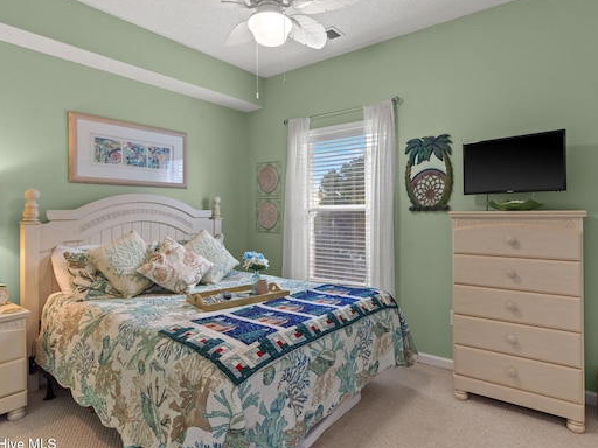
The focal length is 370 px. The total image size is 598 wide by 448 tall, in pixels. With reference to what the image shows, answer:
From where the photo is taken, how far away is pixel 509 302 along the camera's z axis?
230 centimetres

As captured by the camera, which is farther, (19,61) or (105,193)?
(105,193)

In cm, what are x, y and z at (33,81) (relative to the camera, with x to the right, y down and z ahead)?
(-197, -107, 290)

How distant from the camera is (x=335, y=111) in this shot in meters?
3.63

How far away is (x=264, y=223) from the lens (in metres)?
4.30

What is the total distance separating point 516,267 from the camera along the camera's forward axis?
227 cm

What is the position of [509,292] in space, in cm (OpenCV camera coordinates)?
(135, 44, 230)

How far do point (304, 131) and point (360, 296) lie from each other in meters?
1.99

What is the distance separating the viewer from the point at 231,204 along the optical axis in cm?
434

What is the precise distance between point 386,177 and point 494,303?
139 centimetres

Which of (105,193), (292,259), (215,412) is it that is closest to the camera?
(215,412)

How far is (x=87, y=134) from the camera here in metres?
3.18

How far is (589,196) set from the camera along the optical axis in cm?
235

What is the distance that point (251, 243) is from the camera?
4.43 meters

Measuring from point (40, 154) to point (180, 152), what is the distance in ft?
3.85

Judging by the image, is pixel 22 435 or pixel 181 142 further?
pixel 181 142

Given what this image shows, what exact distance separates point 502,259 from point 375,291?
2.89 feet

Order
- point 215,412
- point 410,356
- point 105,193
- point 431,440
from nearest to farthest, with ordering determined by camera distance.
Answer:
point 215,412
point 431,440
point 410,356
point 105,193

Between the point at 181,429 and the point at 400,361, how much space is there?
165cm

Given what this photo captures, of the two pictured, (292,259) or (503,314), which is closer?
(503,314)

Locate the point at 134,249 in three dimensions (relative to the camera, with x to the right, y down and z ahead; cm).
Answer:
(-122, 19, 289)

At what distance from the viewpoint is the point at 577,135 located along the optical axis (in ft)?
7.83

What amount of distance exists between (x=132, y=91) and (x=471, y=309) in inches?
133
